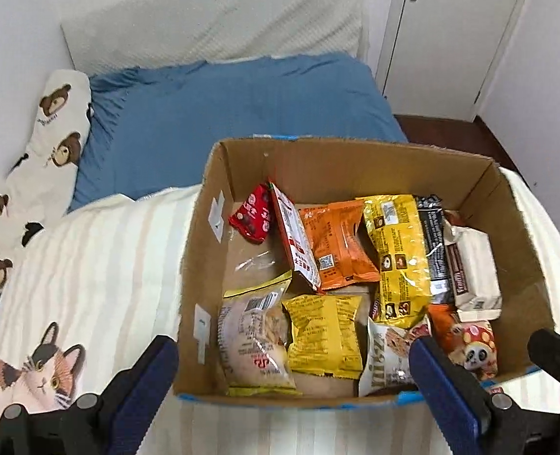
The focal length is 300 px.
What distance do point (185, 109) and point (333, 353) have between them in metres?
1.08

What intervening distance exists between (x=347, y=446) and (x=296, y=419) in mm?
61

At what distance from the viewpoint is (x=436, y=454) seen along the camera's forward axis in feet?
0.76

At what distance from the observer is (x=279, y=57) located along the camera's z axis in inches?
50.92

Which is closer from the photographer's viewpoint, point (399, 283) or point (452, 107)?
point (399, 283)

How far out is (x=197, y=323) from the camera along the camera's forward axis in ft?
0.80

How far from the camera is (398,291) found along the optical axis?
286mm

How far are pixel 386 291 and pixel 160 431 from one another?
27.8 centimetres

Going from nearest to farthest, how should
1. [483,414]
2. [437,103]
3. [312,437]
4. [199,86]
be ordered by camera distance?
[483,414] < [312,437] < [199,86] < [437,103]

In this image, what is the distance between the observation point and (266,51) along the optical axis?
1302 mm

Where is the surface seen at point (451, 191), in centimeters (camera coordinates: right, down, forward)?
(22.1, -4.9, 35.4)

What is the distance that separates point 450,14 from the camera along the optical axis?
117.5 cm

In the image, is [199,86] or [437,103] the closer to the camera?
[199,86]

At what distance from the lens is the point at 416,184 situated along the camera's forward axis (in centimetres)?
35.3

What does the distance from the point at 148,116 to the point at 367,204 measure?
1.03 meters

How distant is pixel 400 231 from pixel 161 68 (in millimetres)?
1397

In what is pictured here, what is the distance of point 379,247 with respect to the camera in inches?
12.38

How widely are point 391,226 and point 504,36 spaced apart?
1882mm

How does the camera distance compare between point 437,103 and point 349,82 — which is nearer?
point 349,82

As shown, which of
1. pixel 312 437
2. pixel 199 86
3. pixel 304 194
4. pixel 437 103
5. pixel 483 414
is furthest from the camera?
pixel 437 103

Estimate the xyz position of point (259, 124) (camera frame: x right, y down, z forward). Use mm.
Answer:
(-73, -357, 1032)

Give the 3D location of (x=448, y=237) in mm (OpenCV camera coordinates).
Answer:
(181, 8, 297)

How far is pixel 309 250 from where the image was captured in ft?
1.06
